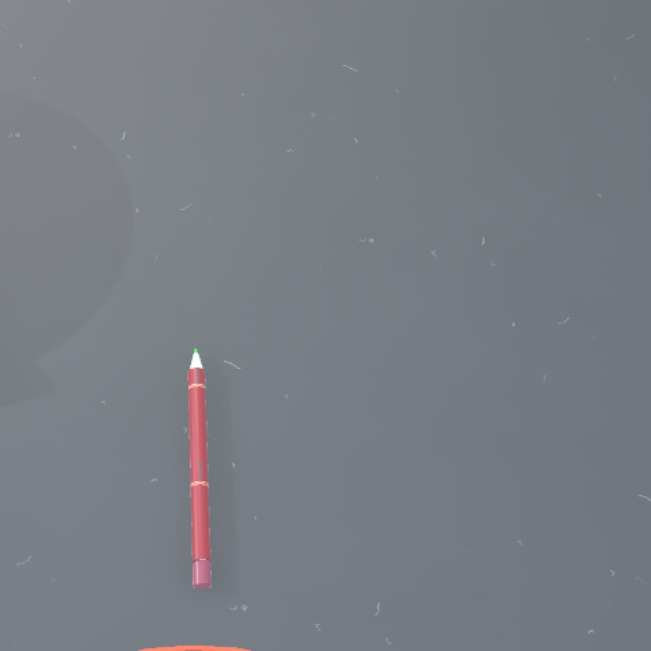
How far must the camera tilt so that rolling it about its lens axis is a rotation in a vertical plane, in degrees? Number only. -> 61
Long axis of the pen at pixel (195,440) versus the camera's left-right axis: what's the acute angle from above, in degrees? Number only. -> 85
